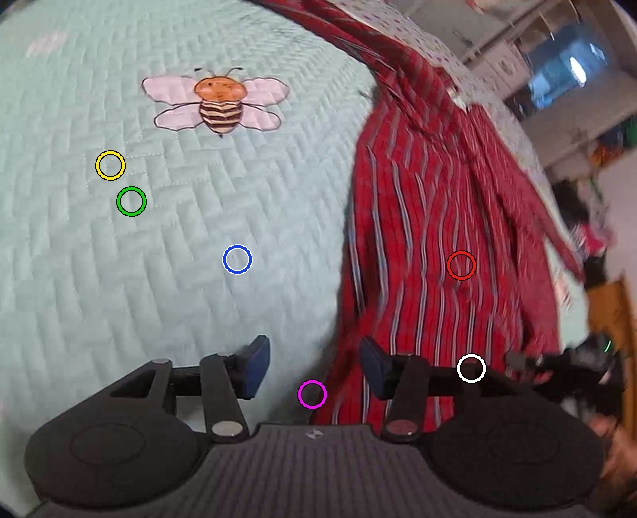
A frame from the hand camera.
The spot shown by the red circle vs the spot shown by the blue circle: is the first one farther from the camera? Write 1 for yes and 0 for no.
1
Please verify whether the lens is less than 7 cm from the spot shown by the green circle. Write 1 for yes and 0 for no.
0
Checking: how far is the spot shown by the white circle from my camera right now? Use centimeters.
8.9 cm
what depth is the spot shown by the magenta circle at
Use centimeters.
17.2 cm
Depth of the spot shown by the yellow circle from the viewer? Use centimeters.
15.2 cm
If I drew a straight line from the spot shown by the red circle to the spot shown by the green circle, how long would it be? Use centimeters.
30.0 cm
